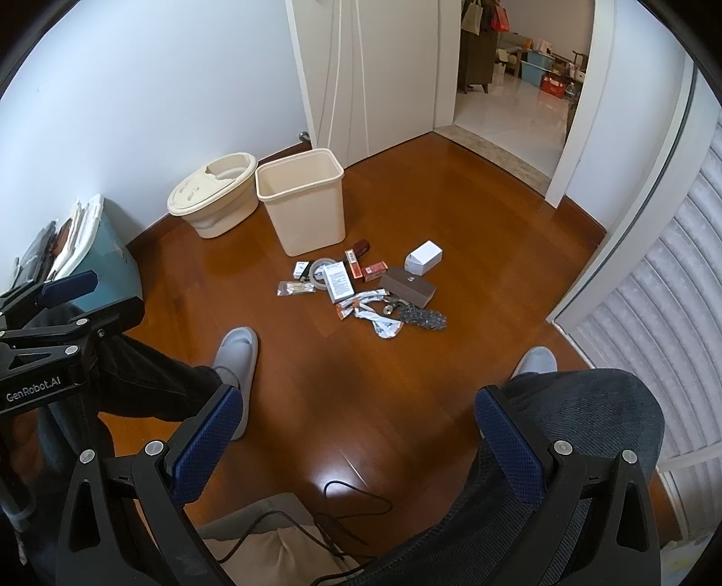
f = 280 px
The spot at pixel [478, 182] is less than 0.7 metres from camera, true?
=> no
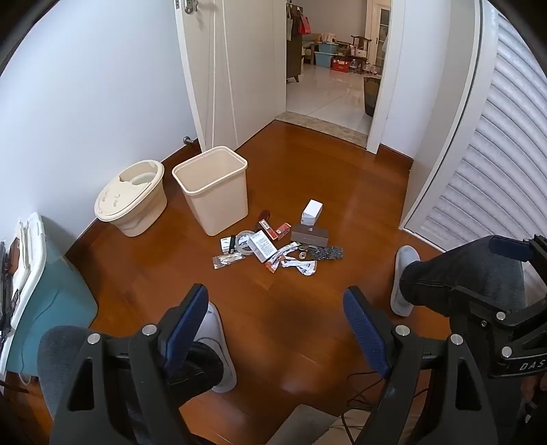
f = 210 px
The spot at pixel [261, 208] is less than 2 metres from camera, true?
=> yes
